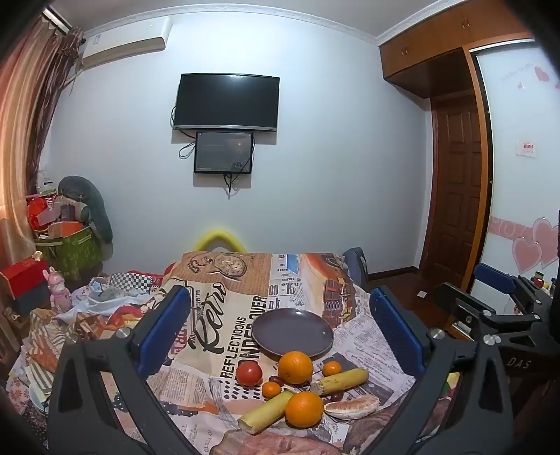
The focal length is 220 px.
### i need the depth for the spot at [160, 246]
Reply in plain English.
The spot at [160, 246] lies at roughly 142.1 centimetres from the camera.

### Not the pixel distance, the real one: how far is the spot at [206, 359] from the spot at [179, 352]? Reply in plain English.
From the spot at [206, 359] to the spot at [179, 352] it is 5.8 centimetres.

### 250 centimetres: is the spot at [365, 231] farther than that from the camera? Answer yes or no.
No.

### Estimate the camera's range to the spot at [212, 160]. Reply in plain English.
The spot at [212, 160] sits 133.3 centimetres from the camera.

